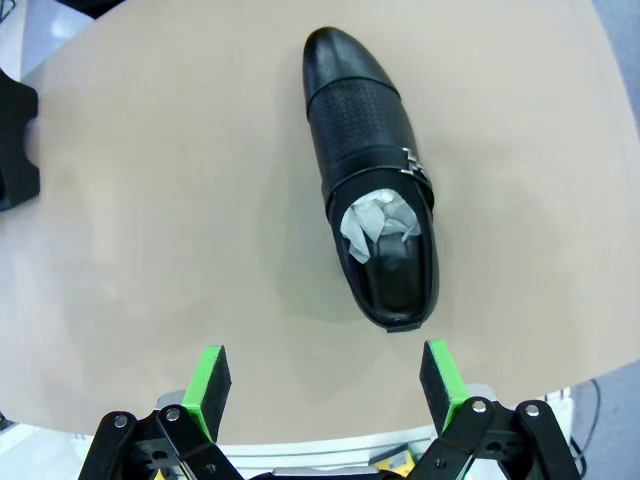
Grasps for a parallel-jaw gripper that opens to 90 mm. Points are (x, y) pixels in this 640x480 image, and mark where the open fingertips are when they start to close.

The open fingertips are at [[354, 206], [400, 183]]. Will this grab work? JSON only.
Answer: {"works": false, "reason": "too_narrow"}

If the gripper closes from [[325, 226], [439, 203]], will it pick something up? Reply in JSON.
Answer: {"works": true}

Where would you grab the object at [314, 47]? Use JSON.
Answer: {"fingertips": [[323, 215], [432, 174]]}

